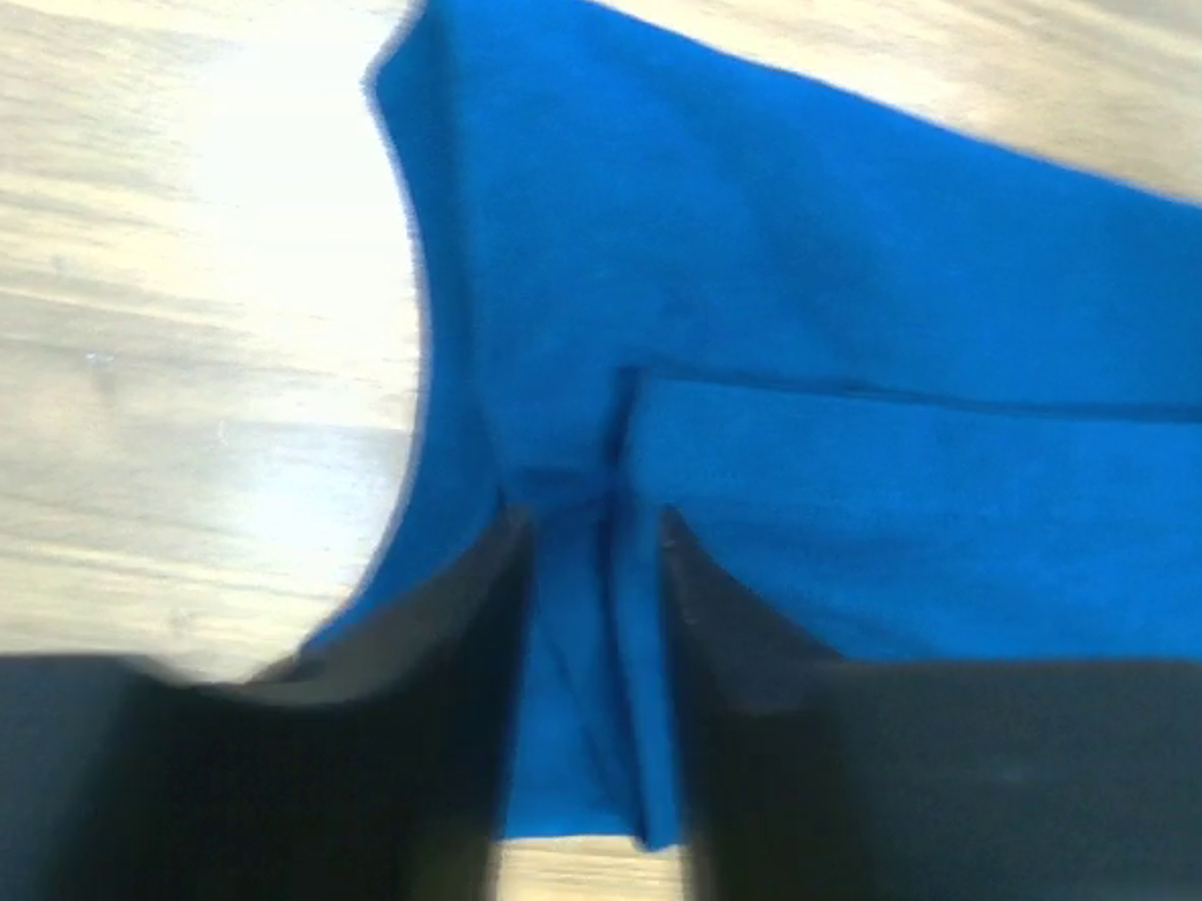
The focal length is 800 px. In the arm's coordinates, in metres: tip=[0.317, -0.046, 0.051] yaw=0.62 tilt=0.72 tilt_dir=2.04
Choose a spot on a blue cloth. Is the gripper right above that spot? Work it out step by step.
Blue cloth: at (940, 377)
Where the gripper would land: (581, 494)
Offset right in the picture ≈ 0.078 m
Offset up in the picture ≈ 0.024 m
Picture right, in the arm's axes = (cos(yaw), sin(yaw)) = (cos(0.62), sin(0.62)) = (0.814, 0.581)
Picture up, in the arm's axes = (-sin(yaw), cos(yaw)) = (-0.581, 0.814)
Move = offset right * picture right + offset up * picture up = 0.078 * (0.814, 0.581) + 0.024 * (-0.581, 0.814) = (0.050, 0.065) m
New position = tip + move = (0.317, -0.046) + (0.050, 0.065) = (0.367, 0.019) m
Length of the move = sqrt(0.050^2 + 0.065^2) = 0.082 m
Lined up (within 0.02 m)? 0.082 >= 0.02, so no
